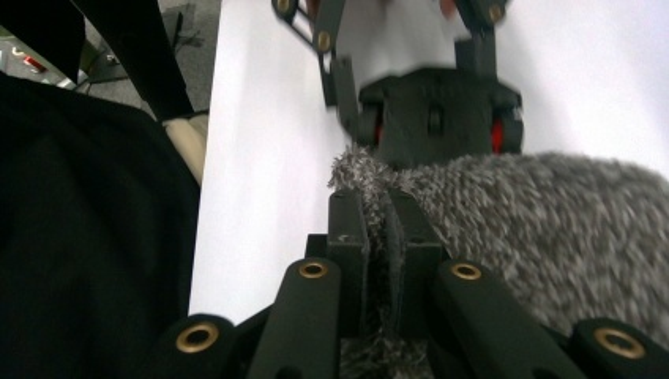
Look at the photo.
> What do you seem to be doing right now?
I seem to be handling a fuzzy grey cloth on a white surface, with another gripper at the far side of it.
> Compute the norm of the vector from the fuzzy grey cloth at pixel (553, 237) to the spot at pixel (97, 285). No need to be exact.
25 cm
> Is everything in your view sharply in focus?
No, parts of the picture are blurred, especially toward the top and right.
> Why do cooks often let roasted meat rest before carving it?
Resting helps the meat hold on to more of its juices when it is cut.
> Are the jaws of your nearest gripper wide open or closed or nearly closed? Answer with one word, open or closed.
Closed
